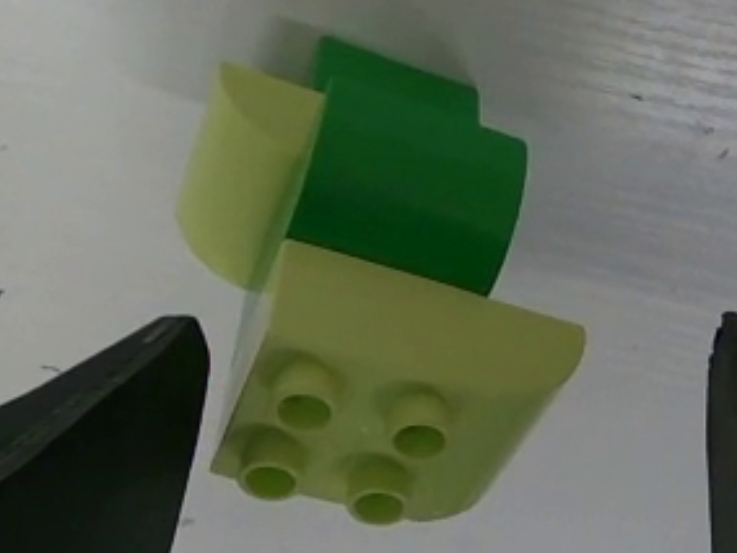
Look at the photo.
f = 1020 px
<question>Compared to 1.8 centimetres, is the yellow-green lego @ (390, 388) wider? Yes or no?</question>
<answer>Yes</answer>
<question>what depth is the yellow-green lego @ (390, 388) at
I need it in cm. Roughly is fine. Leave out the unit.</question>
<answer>13</answer>
